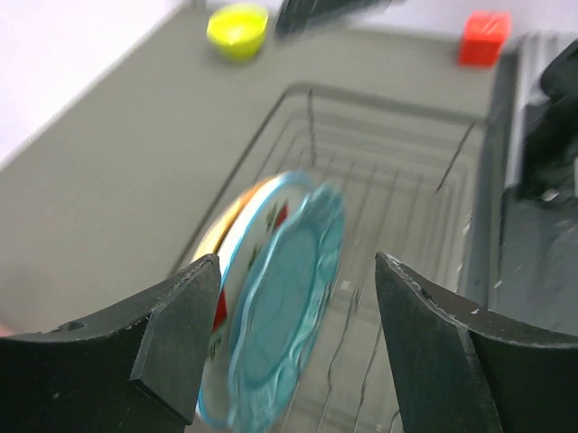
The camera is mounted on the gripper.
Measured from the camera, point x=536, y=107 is 534mm away.
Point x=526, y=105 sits 545mm from the camera.
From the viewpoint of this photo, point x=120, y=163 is 549mm away.
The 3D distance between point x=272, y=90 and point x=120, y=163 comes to 282mm.
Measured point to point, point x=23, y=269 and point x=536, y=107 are 766mm apart.
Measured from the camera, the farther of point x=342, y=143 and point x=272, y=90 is point x=272, y=90.
